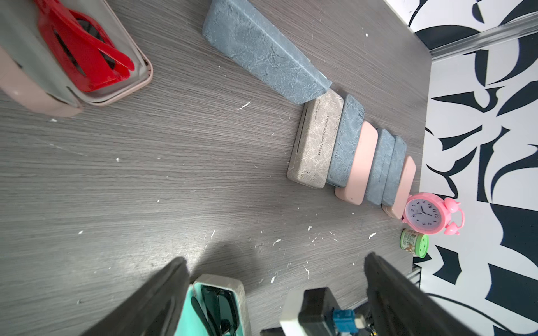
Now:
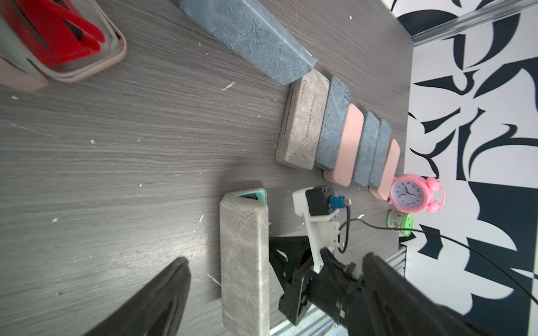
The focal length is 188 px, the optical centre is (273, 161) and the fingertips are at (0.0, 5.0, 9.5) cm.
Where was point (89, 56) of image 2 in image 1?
[120, 82]
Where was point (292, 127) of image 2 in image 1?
[305, 146]
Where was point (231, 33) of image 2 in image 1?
[249, 58]
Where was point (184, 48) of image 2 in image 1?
[205, 70]
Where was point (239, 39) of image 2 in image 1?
[256, 63]
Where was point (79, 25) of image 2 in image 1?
[113, 55]
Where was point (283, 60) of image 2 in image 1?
[299, 83]
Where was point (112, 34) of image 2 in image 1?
[141, 62]
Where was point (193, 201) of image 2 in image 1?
[206, 216]
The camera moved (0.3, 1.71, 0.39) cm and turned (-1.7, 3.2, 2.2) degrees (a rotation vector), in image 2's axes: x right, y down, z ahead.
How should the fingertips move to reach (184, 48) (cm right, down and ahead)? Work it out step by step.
Match in image 1: (205, 70)
Lens distortion: small
Corrected for the turn = (205, 70) rotated by (1.7, -3.2, -2.2) degrees = (188, 64)
Shift in y = 64 − 48 = 16 px
Pixels from centre = 64 − 161 = -97 px
Depth = (focal length × move down − pixels from centre × move ahead) / shift = (188 × 1.71 − (-97) × 0.39) / 16 = (321.48 − (-37.83)) / 16 = 359.31 / 16 = 22.5 cm
Right of the camera ≈ -10.6 cm
Down from the camera ≈ -12.8 cm
From the fingertips = (right, down, depth) − fingertips = (-10.6, -12.8, 22.5) − (0.0, 5.0, 9.5) = (-10.6, -17.8, 13.0) cm
Would closing now pinch that exact spot? no
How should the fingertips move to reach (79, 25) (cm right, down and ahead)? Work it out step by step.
Match in image 1: (113, 55)
Lens distortion: small
Corrected for the turn = (113, 55) rotated by (1.7, -3.2, -2.2) degrees = (86, 49)
Shift in y = 49 − 25 = 24 px
Pixels from centre = 49 − 161 = -112 px
Depth = (focal length × move down − pixels from centre × move ahead) / shift = (188 × 1.71 − (-112) × 0.39) / 24 = (321.48 − (-43.68)) / 24 = 365.16 / 24 = 15.2 cm
Right of the camera ≈ -15.8 cm
Down from the camera ≈ -10.3 cm
From the fingertips = (right, down, depth) − fingertips = (-15.8, -10.3, 15.2) − (0.0, 5.0, 9.5) = (-15.8, -15.3, 5.7) cm
Would closing now pinch that exact spot? no
